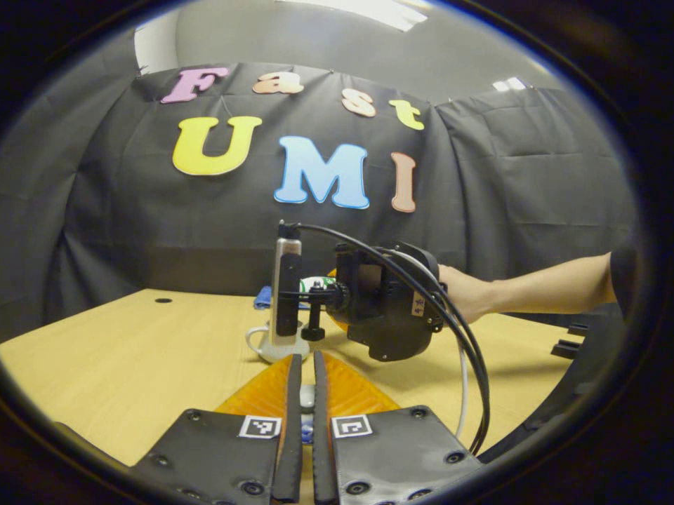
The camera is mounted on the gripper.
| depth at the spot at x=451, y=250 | 102 centimetres. |
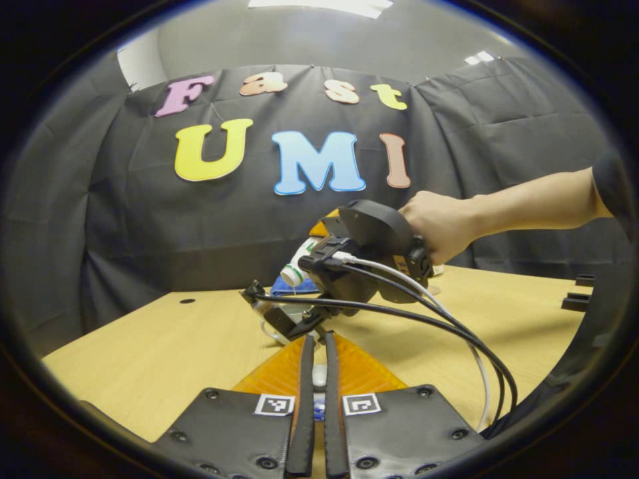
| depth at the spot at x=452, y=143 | 87 centimetres. |
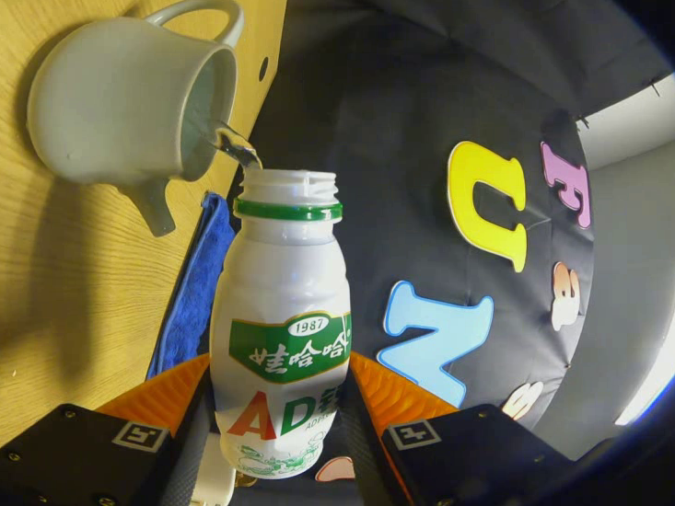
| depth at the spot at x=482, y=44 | 48 centimetres. |
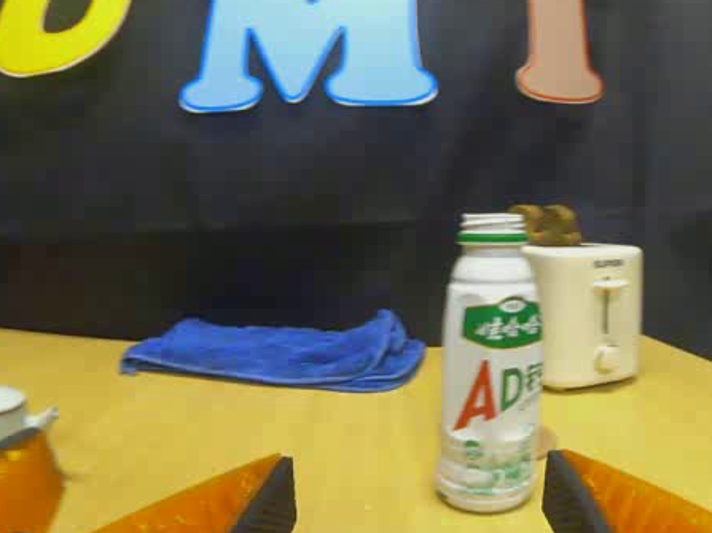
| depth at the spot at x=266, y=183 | 65 centimetres. |
